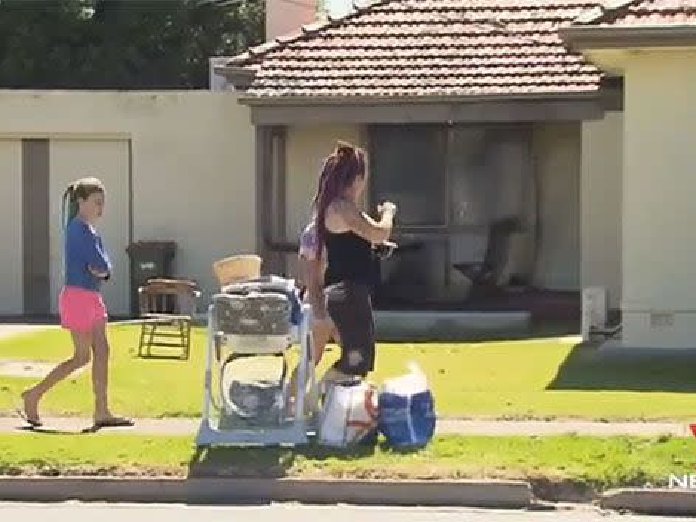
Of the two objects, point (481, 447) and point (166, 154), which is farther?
point (166, 154)

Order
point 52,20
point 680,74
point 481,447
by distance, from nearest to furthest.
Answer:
point 481,447 < point 680,74 < point 52,20

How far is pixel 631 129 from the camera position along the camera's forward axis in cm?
1542

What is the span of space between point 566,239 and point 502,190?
3.46 feet

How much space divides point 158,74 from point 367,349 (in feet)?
99.8

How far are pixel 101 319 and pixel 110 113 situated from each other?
11.0 meters

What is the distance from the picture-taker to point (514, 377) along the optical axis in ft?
47.5

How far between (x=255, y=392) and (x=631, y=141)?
6.14m

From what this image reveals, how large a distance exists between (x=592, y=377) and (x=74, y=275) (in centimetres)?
486

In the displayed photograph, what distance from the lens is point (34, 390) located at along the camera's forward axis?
11.6 meters

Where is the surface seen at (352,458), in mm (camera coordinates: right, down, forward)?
(27, 1191, 10012)

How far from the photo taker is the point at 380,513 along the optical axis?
365 inches

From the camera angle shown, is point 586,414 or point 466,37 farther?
point 466,37

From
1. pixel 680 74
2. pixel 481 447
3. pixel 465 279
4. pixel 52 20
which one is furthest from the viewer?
pixel 52 20

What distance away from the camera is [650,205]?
608 inches

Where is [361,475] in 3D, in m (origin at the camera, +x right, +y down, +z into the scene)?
(0.08, 1.25, 9.69)

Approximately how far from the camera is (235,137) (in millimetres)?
21954

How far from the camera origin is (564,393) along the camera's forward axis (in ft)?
42.9

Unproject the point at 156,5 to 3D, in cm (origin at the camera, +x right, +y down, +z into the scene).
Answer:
(-461, -616, 3996)

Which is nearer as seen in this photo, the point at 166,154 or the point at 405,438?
the point at 405,438

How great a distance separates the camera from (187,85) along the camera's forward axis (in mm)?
41006

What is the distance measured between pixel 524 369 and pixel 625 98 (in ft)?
9.12

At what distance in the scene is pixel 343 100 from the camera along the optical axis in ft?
66.5
